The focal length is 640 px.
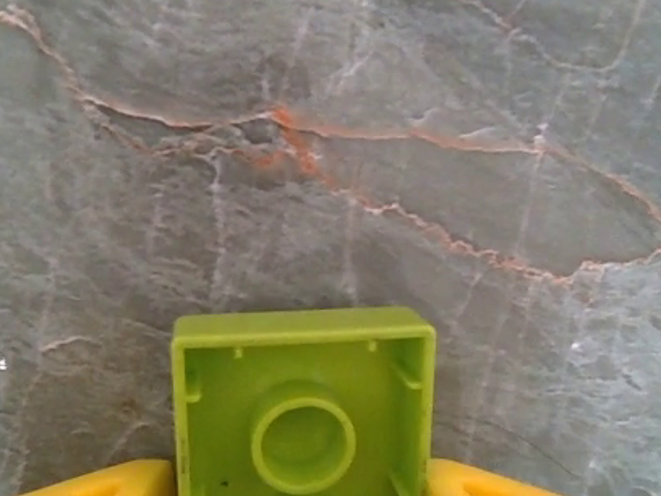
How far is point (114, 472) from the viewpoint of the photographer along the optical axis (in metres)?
0.082

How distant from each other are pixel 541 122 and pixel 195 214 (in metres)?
0.050

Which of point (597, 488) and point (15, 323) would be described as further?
point (597, 488)

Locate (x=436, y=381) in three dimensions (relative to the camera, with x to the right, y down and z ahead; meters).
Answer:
(0.016, 0.020, 0.096)

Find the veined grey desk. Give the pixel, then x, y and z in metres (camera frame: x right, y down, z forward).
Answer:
[418,59], at (0.012, -0.025, 0.087)

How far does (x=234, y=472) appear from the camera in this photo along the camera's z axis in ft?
0.275

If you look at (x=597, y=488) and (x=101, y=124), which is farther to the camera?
(x=597, y=488)

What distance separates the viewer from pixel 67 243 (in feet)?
0.268

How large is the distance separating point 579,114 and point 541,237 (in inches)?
0.71

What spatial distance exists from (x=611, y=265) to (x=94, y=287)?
0.246 ft

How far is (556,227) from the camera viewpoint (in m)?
0.095

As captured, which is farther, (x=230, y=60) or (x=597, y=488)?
(x=597, y=488)

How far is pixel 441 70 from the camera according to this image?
3.45 inches

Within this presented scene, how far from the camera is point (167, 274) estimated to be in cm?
8.5

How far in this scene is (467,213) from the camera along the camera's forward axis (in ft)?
0.302

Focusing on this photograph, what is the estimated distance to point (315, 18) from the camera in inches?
3.27

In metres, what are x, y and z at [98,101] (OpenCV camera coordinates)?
(-0.030, -0.019, 0.079)
